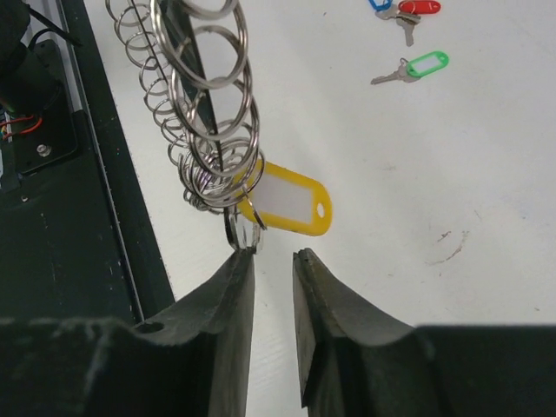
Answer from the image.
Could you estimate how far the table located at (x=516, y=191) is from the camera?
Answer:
329 mm
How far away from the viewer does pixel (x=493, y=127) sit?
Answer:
361 mm
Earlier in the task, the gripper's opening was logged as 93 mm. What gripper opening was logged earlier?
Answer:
93 mm
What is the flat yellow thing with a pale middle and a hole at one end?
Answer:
A plastic key tag
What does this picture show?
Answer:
A gripper is positioned near a yellow key tag and a series of metal loops above a white surface, with other tagged keys lying farther away.
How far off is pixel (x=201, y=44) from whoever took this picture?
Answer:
455 mm
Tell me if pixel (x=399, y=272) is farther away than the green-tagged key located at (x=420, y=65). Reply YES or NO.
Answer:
NO
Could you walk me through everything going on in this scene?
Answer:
Two dark gripper fingers reach in from the bottom over a white surface, close to a yellow key tag and a hanging row of silver metal loops. Near the top, keys with blue, red and green tags lie on the surface. A black edge and some dark equipment with a reddish wire run along the left side.
